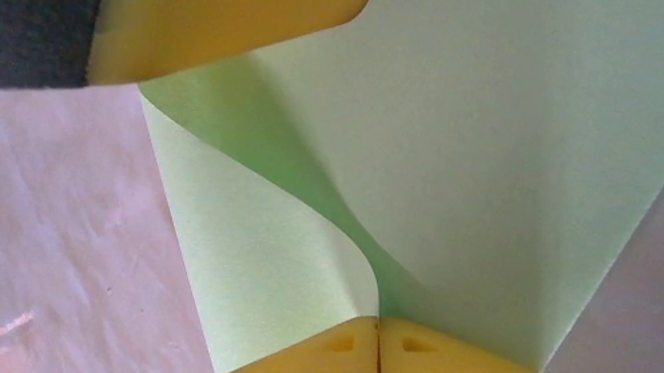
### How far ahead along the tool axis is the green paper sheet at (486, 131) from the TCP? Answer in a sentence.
Depth-wise, along the approach, the green paper sheet at (486, 131) lies in front of the fingers by 5 millimeters.

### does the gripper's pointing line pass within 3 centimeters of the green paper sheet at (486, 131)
no

